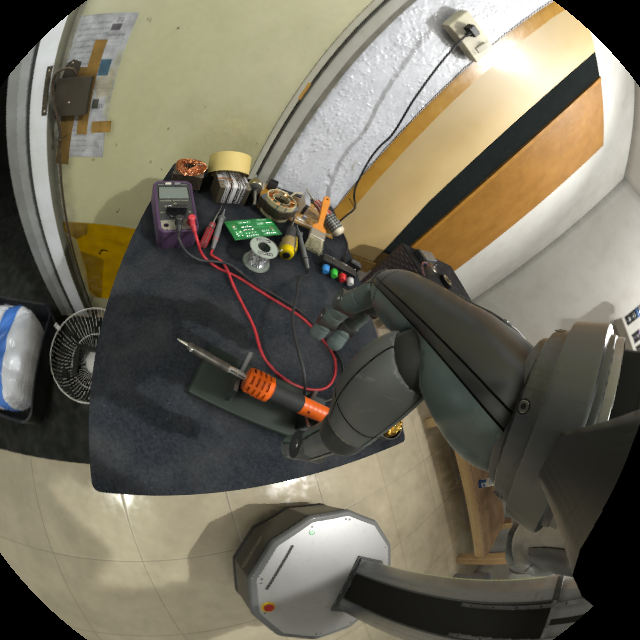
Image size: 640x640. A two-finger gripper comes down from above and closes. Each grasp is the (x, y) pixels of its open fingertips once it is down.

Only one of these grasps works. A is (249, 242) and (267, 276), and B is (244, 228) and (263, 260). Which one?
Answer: A

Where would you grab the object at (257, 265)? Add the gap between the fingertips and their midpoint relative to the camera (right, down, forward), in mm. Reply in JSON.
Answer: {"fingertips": [[239, 249], [276, 268]], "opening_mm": 64, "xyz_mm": [-91, -90, 336]}

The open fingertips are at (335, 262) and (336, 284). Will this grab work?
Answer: Yes

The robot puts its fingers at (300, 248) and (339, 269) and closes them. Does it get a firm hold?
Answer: No

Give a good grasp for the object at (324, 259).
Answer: [[315, 258], [352, 289]]

